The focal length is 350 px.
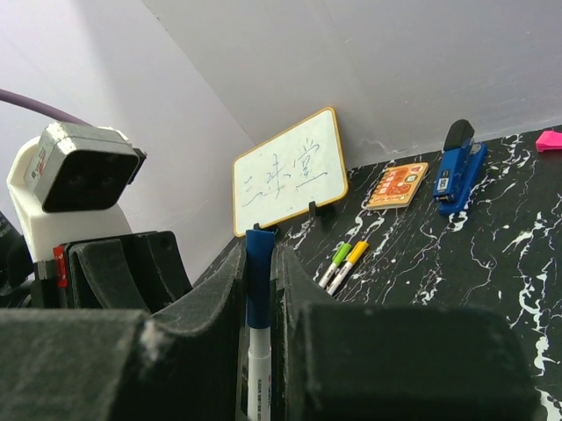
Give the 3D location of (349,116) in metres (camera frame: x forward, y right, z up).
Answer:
(0.704, 0.139, 0.199)

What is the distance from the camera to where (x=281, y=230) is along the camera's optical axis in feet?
2.433

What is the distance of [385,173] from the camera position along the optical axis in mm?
627

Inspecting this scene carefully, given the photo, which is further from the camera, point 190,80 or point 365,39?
point 190,80

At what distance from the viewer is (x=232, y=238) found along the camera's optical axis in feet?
2.993

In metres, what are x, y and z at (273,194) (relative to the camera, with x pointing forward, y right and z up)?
(0.748, -0.017, 0.042)

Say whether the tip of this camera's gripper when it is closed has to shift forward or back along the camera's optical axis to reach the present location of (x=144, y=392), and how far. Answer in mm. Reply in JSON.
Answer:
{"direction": "back", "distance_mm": 115}

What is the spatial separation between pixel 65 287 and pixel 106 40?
0.777 metres

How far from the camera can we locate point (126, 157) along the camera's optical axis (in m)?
0.182

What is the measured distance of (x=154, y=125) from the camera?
810 mm

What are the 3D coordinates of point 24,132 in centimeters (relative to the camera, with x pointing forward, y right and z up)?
(65.8, -49.7, 15.6)

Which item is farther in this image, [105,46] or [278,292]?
[105,46]

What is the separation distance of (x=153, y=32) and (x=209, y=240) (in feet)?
1.710

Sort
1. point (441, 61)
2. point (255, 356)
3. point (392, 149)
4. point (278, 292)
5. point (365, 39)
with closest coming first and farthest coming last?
point (278, 292), point (255, 356), point (441, 61), point (365, 39), point (392, 149)

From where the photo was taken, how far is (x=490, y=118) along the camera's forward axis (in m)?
0.532

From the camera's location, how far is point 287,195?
72.1 centimetres

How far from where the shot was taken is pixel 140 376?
0.109ft

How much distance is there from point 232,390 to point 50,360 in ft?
0.167

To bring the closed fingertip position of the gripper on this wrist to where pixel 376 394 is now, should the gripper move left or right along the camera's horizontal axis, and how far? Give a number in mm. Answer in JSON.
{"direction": "right", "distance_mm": 16}

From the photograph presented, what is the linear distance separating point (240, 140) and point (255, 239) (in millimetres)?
834

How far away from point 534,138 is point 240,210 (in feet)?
1.850

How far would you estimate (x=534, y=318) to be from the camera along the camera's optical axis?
0.296 meters

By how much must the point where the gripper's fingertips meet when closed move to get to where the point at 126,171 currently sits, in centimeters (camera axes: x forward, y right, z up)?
(4.1, -7.8, 4.0)

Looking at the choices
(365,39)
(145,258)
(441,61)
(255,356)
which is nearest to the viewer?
(255,356)

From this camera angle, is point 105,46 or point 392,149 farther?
point 105,46

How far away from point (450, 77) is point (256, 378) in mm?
546

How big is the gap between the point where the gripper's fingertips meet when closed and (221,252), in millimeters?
735
